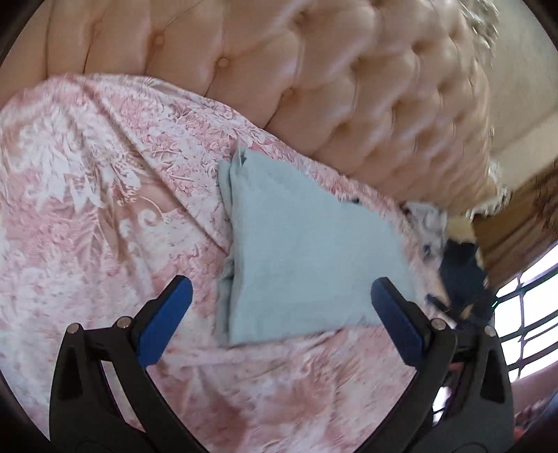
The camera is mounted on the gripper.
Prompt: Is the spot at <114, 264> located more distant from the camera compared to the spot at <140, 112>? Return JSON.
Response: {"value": false}

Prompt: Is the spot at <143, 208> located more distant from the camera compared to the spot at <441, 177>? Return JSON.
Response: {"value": false}

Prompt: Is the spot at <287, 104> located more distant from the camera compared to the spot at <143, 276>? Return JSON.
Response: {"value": true}

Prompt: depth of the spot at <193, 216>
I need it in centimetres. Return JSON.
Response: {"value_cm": 19.1}

